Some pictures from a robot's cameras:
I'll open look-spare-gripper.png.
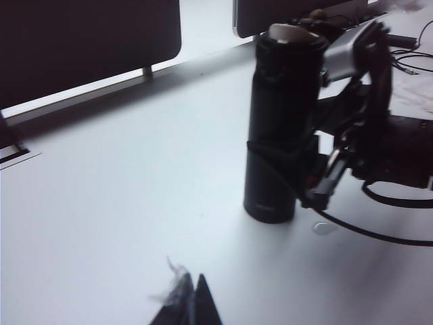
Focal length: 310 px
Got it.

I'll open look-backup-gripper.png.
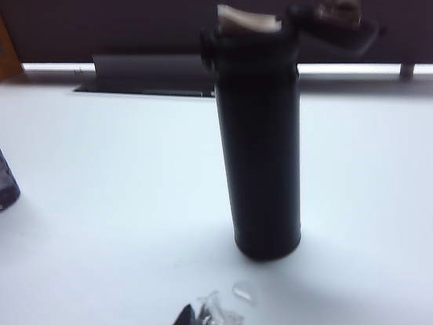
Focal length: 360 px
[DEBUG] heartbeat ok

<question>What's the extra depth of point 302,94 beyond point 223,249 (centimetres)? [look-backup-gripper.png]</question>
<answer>Around 29.8 centimetres deeper.</answer>
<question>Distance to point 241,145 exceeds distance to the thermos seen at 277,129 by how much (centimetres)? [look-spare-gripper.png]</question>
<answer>Point 241,145 sits 20.0 centimetres further back.</answer>
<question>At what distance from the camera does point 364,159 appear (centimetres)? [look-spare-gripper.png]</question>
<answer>The depth is 26.5 centimetres.</answer>
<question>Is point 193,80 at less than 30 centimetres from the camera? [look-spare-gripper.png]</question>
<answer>No</answer>
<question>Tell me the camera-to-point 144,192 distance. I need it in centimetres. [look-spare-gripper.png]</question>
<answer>Looks like 40.3 centimetres.</answer>
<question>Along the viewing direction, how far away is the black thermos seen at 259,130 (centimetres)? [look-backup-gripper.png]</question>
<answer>The camera is 25.9 centimetres from the black thermos seen at 259,130.</answer>
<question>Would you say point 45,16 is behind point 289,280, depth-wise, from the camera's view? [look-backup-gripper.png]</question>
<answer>Yes</answer>
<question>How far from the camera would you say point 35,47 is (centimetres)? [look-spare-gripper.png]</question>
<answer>52.4 centimetres.</answer>
